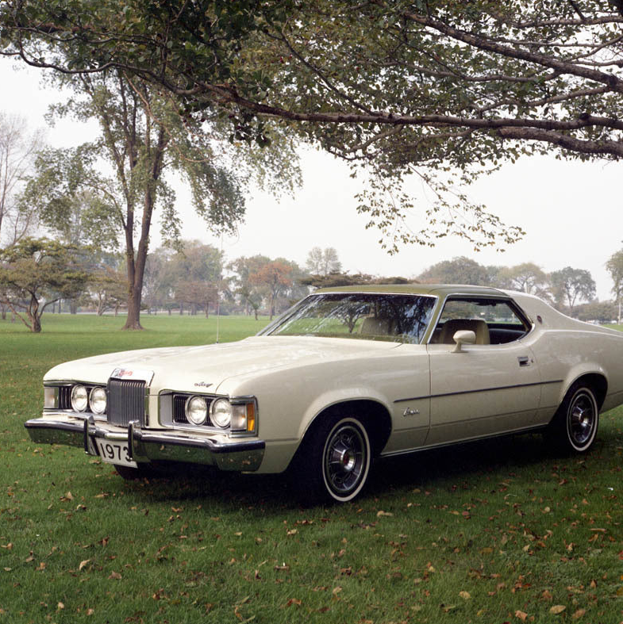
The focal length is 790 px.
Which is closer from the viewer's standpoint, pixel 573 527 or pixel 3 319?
pixel 573 527

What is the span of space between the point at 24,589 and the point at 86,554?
0.58m

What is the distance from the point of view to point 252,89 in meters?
7.69

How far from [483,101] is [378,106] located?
4.87ft

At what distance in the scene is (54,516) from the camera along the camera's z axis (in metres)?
5.40

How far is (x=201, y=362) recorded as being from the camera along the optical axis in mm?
5510

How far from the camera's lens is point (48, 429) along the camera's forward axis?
5825mm

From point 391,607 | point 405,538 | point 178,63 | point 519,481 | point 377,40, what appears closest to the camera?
point 391,607

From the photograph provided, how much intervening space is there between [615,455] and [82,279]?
3334 centimetres

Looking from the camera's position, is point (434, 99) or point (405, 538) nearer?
point (405, 538)

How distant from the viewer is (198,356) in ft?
19.0

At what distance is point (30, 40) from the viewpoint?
8.52m

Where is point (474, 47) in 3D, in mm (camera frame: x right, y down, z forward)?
(2413, -3914, 11775)

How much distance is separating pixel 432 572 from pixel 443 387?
206 cm

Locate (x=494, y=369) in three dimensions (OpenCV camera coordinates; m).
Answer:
(1.53, 0.48, 6.59)

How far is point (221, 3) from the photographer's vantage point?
7.36m

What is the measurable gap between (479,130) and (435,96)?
4.42 ft

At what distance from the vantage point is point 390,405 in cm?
575

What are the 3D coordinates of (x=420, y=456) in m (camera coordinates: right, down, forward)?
(1.08, 1.43, 7.80)

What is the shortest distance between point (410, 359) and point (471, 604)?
2367 millimetres

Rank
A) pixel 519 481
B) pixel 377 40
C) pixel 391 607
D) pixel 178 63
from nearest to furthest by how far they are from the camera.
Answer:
pixel 391 607 → pixel 519 481 → pixel 178 63 → pixel 377 40

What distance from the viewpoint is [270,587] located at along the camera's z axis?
4075 millimetres

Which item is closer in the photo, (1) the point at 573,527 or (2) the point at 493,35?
(1) the point at 573,527
